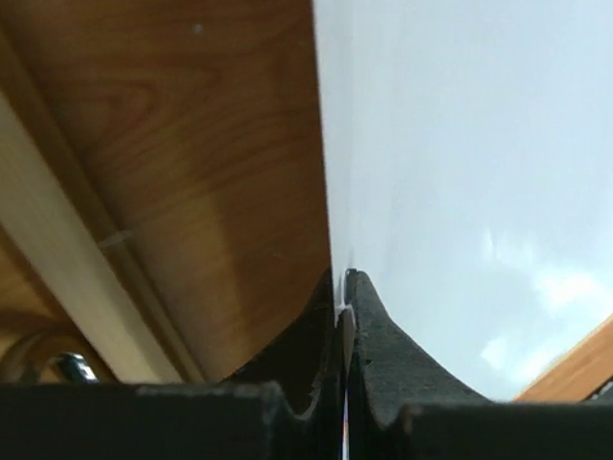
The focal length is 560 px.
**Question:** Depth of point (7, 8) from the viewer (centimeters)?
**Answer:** 13 cm, roughly.

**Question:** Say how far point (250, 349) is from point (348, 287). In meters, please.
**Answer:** Best guess: 0.11 m.

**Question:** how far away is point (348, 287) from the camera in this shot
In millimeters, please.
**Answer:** The depth is 124 mm.

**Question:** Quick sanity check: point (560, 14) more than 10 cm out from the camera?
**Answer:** Yes.

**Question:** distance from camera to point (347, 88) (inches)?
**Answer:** The depth is 7 in.

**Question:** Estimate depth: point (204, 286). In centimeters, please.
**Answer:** It's about 19 cm away.

